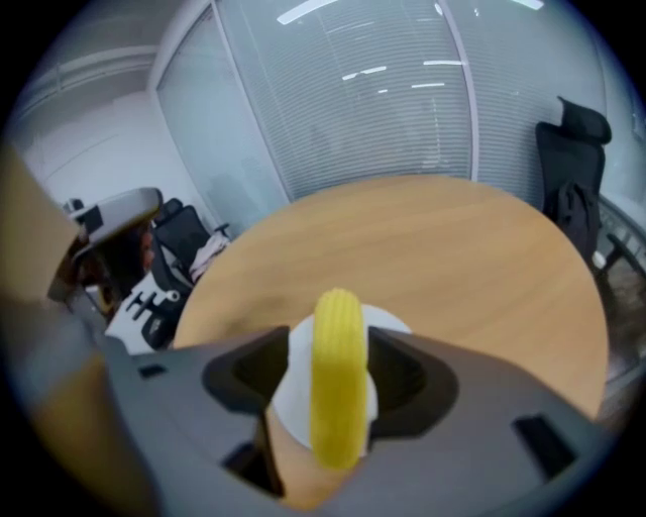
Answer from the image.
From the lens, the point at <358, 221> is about 15.1 in away.
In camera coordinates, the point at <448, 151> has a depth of 19.4 in.
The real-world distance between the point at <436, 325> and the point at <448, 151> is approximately 30.5 in.
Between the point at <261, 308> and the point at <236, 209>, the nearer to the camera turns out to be the point at <261, 308>.
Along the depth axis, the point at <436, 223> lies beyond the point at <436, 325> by 5.5 in.
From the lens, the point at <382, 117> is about 20.2 in away.
